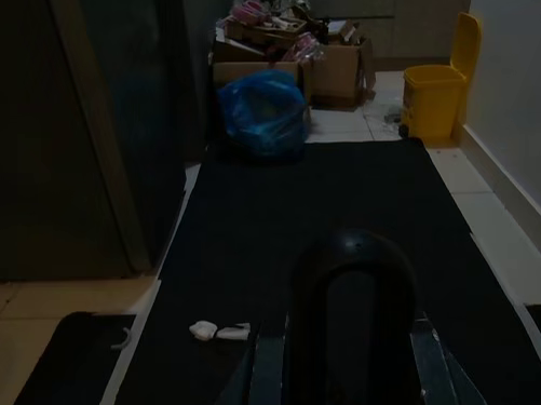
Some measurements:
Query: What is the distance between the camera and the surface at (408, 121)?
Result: 68.8 inches
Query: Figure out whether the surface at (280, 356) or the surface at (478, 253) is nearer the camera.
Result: the surface at (280, 356)
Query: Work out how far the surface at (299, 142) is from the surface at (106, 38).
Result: 34.3 inches
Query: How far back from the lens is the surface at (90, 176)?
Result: 38.6 inches
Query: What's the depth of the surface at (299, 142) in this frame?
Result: 65.6 inches
